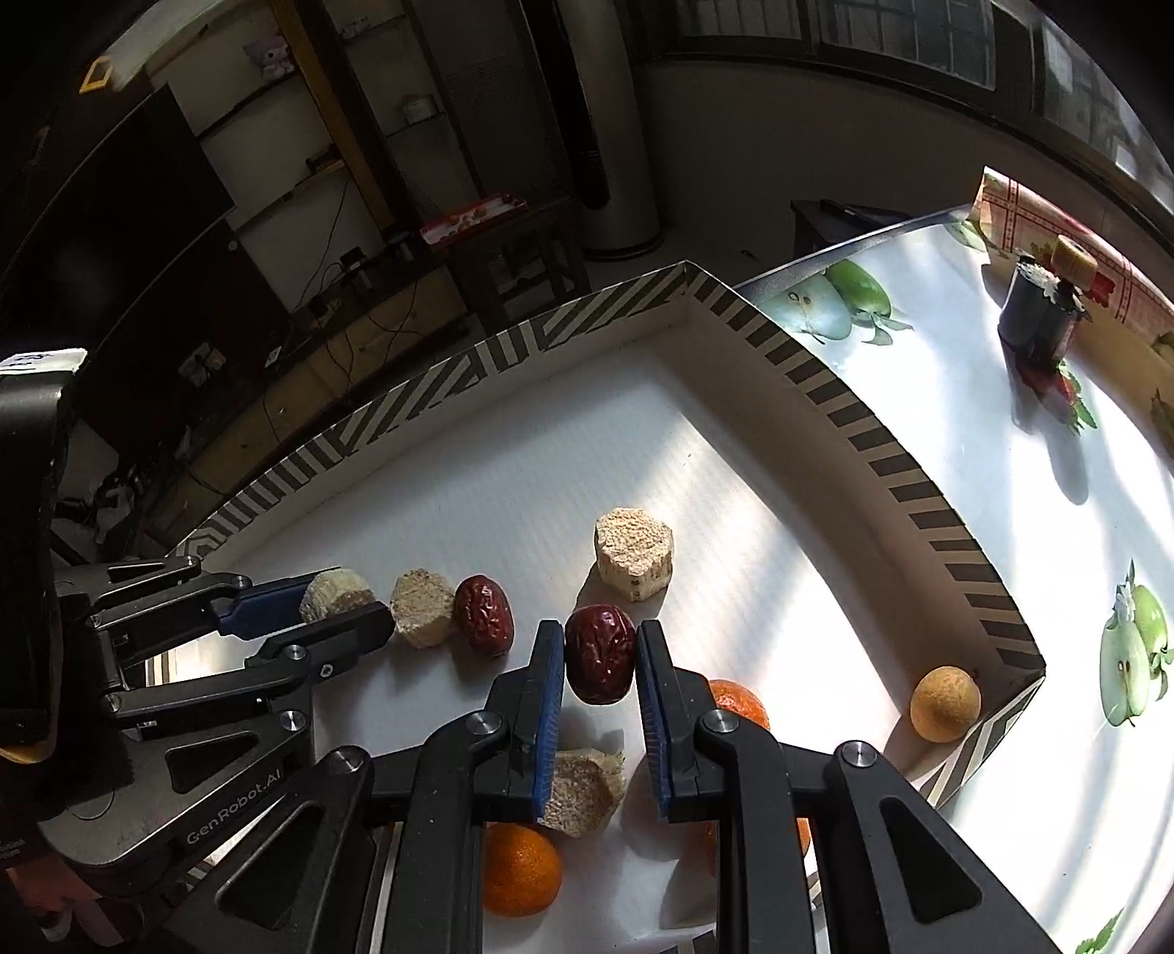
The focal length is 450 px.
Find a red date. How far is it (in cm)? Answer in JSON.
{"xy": [601, 634], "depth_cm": 11.6}
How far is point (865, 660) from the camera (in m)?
0.130
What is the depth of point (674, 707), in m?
0.081
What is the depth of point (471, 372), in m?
0.184
